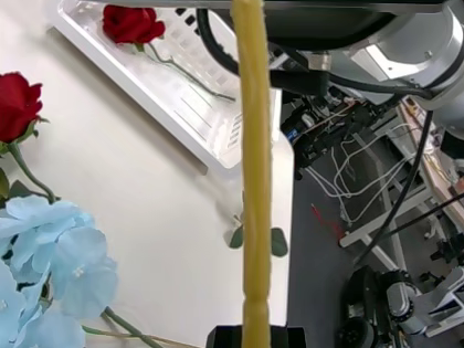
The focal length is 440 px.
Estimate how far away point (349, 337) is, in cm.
207.4
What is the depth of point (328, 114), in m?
1.163
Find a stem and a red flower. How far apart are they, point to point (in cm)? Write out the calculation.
Stem: at (22, 165), depth ≈ 39.8 cm
Red flower: at (19, 104), depth ≈ 37.7 cm
Difference in the image plane ≈ 5.6 cm
Depth difference = 39.8 - 37.7 = 2.1 cm
Straight-line distance = sqrt(difference in the image plane^2 + depth difference^2) = sqrt(5.6^2 + 2.1^2) = 6.0 cm
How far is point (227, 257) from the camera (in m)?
0.591
